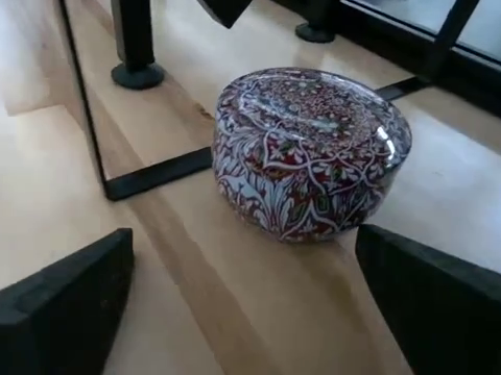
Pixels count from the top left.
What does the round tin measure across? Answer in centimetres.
roughly 5.8 centimetres
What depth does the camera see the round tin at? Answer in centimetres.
roughly 9.0 centimetres
